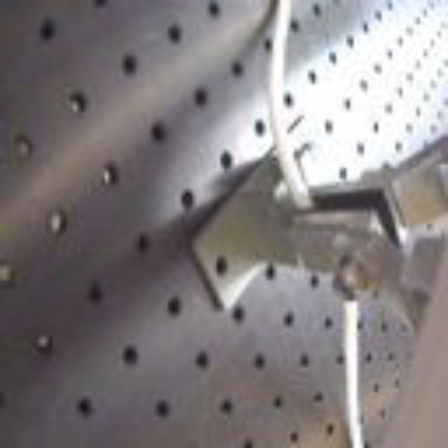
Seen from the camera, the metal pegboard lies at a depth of 5.4 inches.
